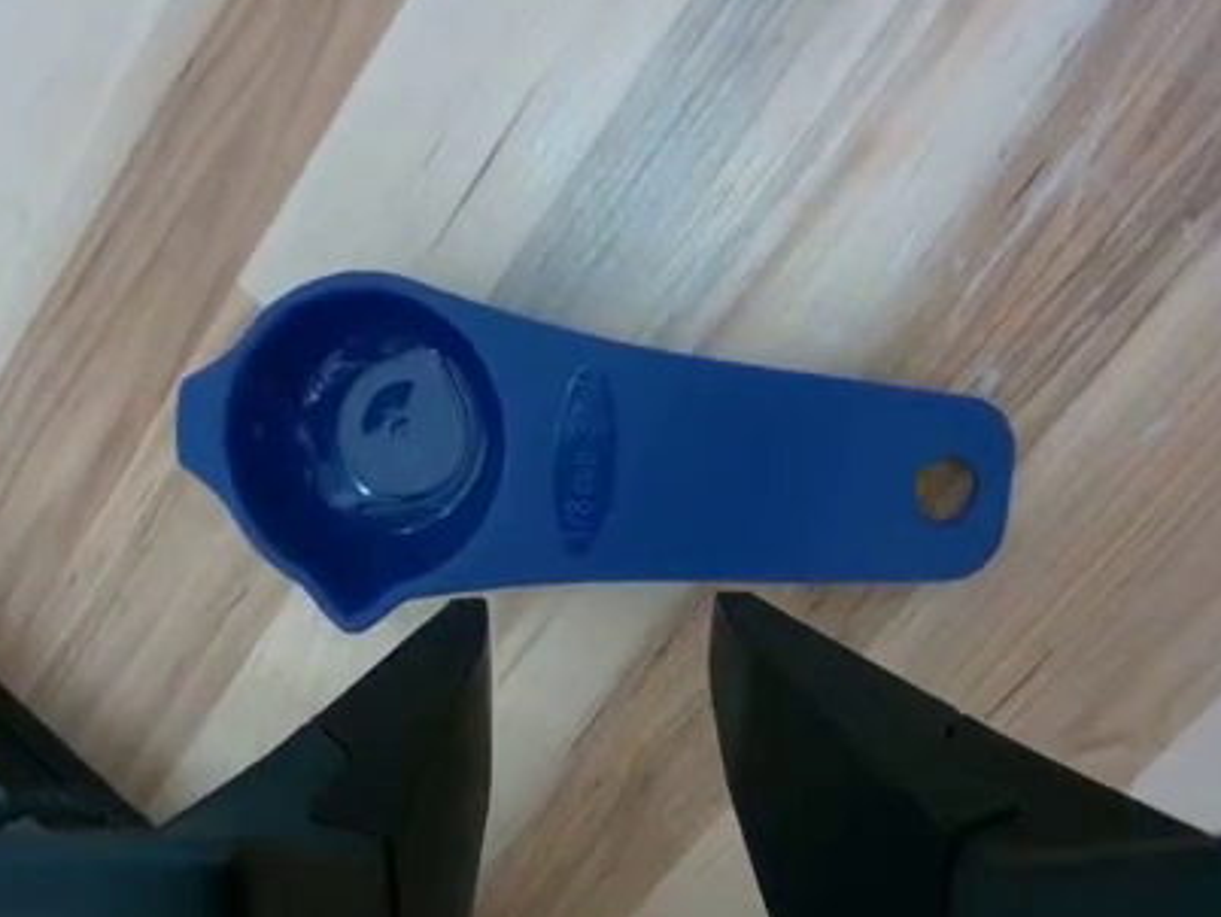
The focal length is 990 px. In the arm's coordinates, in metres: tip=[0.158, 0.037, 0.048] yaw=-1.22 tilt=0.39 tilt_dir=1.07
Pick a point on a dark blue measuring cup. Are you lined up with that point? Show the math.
Dark blue measuring cup: at (441, 444)
Going straight down, the gripper lands at: (647, 575)
Gap right in the picture: about -0.038 m
Gap up in the picture: about 0.019 m
Picture right, in the arm's axes = (cos(yaw), sin(yaw)) = (cos(-1.22), sin(-1.22)) = (0.344, -0.939)
Picture up, in the arm's axes = (-sin(yaw), cos(yaw)) = (0.939, 0.344)
Move = gap right * picture right + gap up * picture up = -0.038 * (0.344, -0.939) + 0.019 * (0.939, 0.344) = (0.005, 0.042) m
New position = tip + move = (0.158, 0.037) + (0.005, 0.042) = (0.163, 0.079) m
Length of the move = sqrt(0.005^2 + 0.042^2) = 0.042 m
Lined up (within 0.02 m)? 0.042 >= 0.02, so no
